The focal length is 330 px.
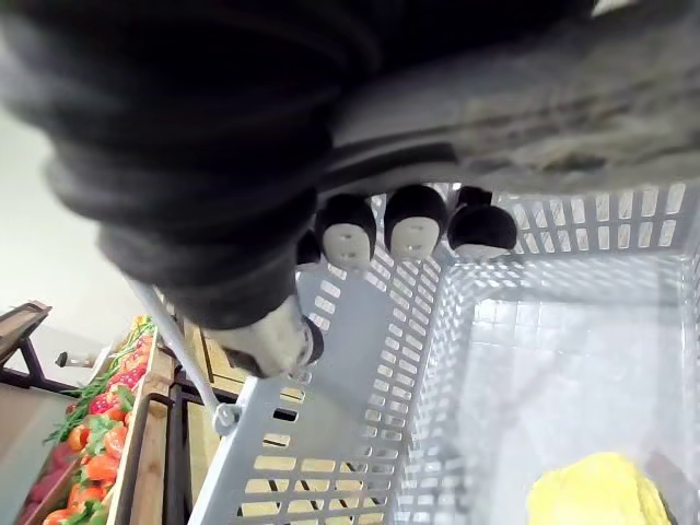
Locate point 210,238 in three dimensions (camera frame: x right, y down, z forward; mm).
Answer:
(-25, -7, 62)

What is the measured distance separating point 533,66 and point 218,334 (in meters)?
0.085

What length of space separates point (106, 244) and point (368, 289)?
8.26 inches

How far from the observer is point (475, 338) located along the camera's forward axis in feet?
1.024

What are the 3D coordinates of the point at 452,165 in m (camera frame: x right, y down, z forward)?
(0.026, -0.025, 0.076)

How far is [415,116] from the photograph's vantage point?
0.066 meters

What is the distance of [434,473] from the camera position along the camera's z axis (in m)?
0.276

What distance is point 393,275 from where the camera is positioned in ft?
0.950

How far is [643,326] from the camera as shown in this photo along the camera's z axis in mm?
244

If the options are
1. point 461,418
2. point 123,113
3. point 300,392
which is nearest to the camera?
point 123,113

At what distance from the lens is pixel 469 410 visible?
0.286 m

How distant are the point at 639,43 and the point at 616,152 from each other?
2.1cm

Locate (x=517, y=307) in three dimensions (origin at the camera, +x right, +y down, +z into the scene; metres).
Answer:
(0.162, 0.031, 0.304)

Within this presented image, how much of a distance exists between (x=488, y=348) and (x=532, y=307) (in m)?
0.053

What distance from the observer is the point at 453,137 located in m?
0.069

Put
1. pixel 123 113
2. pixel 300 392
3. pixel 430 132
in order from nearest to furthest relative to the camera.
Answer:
pixel 123 113
pixel 430 132
pixel 300 392

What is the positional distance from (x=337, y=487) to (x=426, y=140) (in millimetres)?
241

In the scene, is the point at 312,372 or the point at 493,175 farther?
the point at 312,372

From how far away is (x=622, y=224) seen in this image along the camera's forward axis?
24.7cm

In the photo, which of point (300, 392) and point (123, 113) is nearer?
point (123, 113)

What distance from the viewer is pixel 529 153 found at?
70 mm

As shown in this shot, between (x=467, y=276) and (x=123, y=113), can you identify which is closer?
(x=123, y=113)
